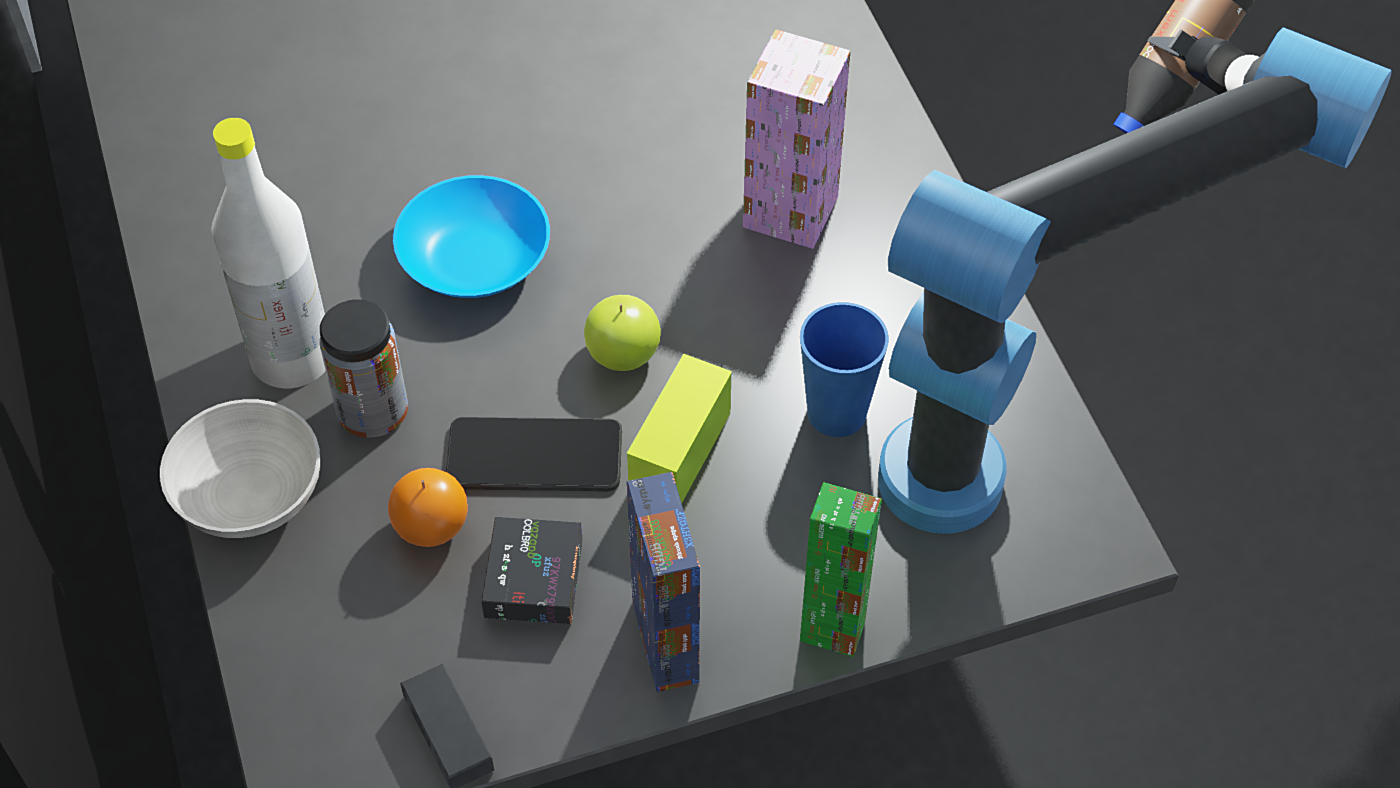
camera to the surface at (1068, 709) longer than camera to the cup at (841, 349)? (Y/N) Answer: Y
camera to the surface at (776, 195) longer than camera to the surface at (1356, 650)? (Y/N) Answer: N
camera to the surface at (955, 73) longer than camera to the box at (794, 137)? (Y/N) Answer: Y
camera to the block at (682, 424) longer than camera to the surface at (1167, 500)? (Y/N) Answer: N
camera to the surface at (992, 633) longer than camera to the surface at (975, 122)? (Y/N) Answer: N
